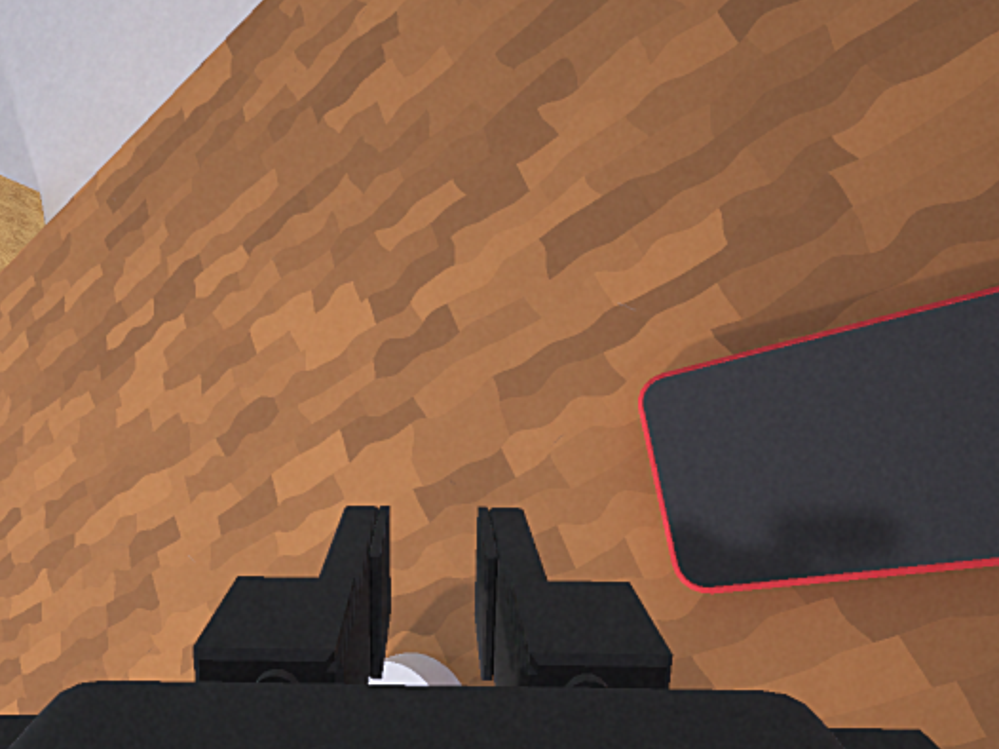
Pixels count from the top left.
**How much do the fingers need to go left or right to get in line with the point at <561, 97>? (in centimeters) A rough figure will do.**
5 cm right

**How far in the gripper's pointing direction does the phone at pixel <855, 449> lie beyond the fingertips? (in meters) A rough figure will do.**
0.06 m

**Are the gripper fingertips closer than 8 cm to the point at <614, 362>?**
no

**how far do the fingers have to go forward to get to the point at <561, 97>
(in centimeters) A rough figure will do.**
16 cm

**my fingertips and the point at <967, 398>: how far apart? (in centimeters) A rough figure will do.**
15 cm

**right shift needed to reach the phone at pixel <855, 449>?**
yes

